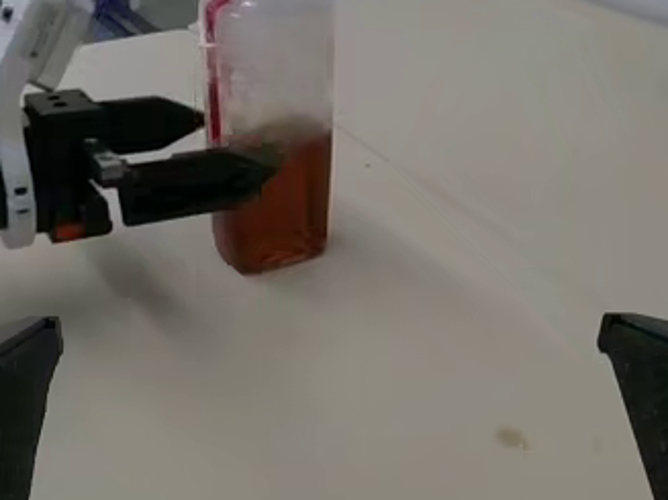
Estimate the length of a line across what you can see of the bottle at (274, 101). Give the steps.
Actual size ≈ 5.7 cm
Opposite edges: (207, 101), (331, 101)
Apparent size = 331 - 207 = 124 px
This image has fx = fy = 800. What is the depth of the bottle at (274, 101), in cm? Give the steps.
Depth = focal length · actual size / apparent size = 800 · 5.7 / 124 = 36.8 cm
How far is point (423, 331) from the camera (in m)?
0.37
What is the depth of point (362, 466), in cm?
29.9
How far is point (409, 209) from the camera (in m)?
0.46
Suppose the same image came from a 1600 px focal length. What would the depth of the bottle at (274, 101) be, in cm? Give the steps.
Depth = focal length · actual size / apparent size = 1600 · 5.7 / 124 = 73.5 cm
